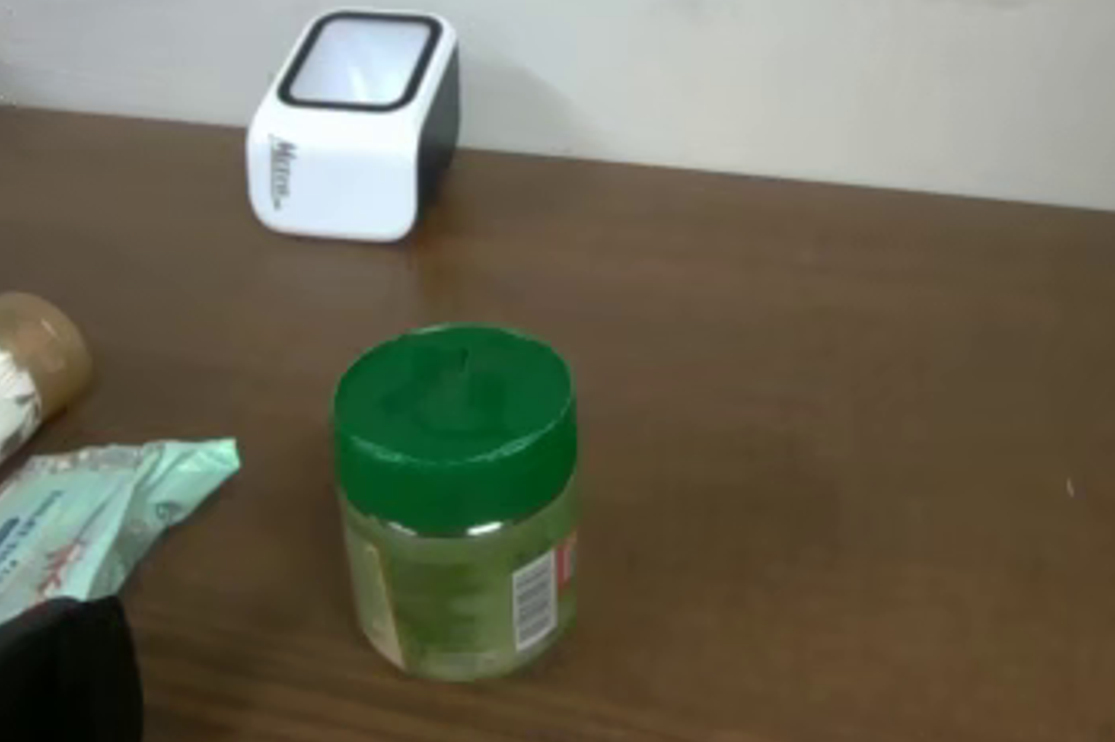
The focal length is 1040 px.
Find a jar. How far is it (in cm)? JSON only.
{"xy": [453, 412], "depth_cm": 27.5}
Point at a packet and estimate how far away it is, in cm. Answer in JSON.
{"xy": [65, 533], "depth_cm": 29.4}
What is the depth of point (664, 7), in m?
0.593
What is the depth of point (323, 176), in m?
0.526
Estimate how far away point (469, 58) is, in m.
0.631
